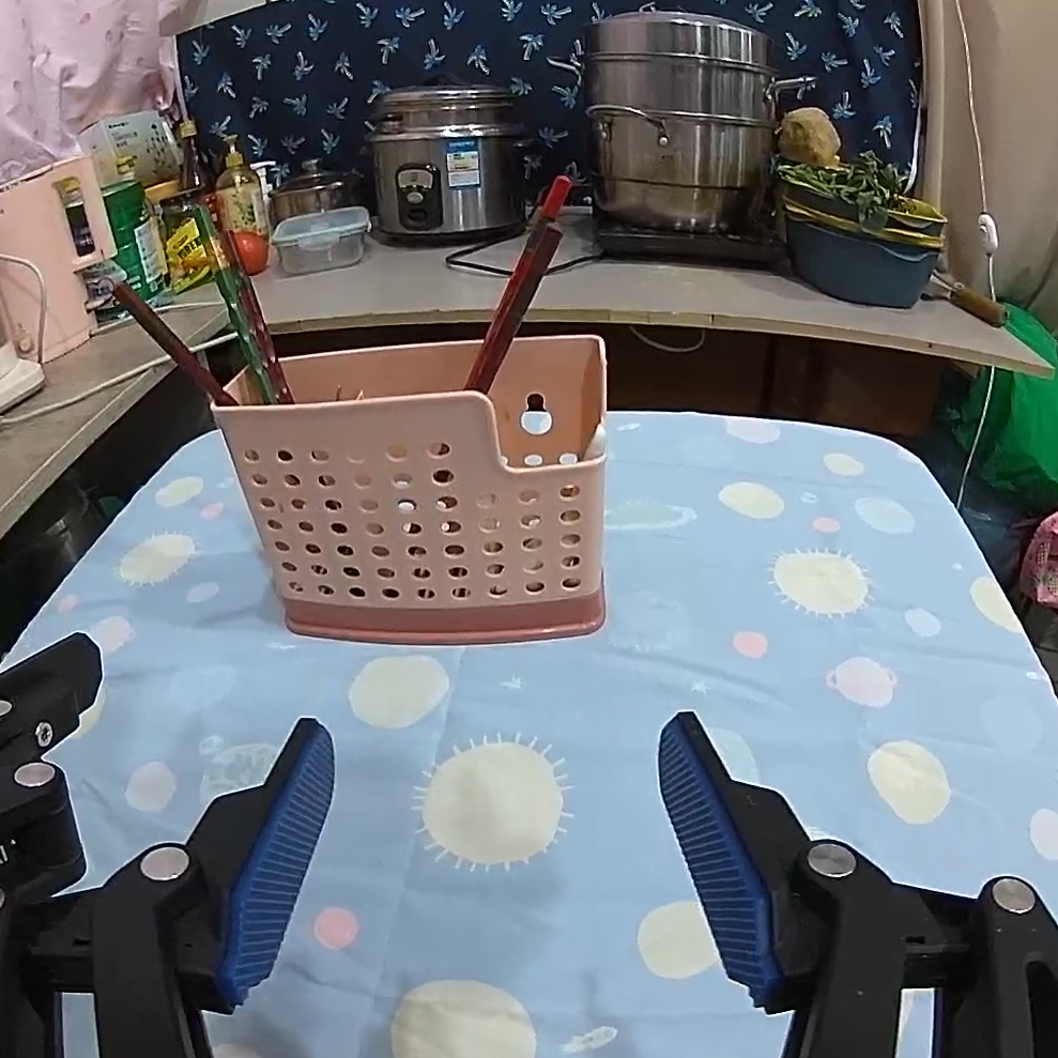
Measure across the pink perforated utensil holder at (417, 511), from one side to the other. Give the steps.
Actual size ≈ 15.9 cm
Opposite edges: (407, 345), (426, 642)
Apparent size = √((426 - 407)² + (642 - 345)²) = 298 px
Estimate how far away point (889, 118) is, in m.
0.81
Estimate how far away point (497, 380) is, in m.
0.33
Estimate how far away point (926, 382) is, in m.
0.78
